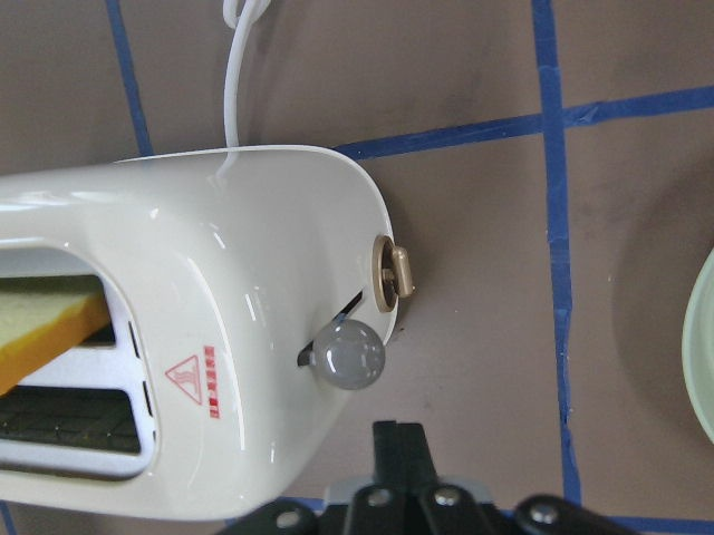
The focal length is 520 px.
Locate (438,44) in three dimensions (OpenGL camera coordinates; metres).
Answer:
(0.039, 0.114, -0.266)

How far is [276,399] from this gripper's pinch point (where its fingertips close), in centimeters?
4.3

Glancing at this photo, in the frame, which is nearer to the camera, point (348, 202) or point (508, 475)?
point (348, 202)

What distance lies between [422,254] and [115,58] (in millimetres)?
224

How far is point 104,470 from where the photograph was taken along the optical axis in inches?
7.58

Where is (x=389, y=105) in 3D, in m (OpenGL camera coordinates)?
(0.014, 0.087, -0.281)

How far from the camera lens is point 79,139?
0.341 meters

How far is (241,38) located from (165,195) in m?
0.155

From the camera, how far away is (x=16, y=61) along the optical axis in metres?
0.338

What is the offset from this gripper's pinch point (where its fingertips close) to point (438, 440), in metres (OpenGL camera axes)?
(0.037, -0.053, -0.169)

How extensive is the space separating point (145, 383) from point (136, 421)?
0.015 m

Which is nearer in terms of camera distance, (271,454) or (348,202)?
(271,454)

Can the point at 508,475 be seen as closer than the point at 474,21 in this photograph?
No

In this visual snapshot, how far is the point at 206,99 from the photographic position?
12.16 inches

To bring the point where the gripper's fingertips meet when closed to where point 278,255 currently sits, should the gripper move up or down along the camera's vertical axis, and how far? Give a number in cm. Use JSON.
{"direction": "up", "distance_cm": 6.3}

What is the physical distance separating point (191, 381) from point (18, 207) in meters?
0.082

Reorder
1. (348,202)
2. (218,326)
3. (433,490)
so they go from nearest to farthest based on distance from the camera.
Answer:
(433,490) → (218,326) → (348,202)

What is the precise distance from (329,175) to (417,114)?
6.5cm

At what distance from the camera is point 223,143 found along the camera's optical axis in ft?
1.029

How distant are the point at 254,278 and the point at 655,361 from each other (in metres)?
0.230

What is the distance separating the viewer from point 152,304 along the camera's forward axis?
161mm

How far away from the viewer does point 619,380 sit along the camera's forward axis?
0.287 metres

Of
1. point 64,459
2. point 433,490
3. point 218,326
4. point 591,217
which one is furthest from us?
point 591,217

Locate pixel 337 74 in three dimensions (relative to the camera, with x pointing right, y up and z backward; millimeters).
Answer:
(-14, 105, -284)

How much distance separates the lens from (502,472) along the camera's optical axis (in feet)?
1.058

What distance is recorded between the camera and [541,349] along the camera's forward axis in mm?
295

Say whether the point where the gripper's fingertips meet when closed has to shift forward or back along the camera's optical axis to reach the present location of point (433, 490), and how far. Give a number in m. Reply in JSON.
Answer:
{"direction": "back", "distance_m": 0.045}
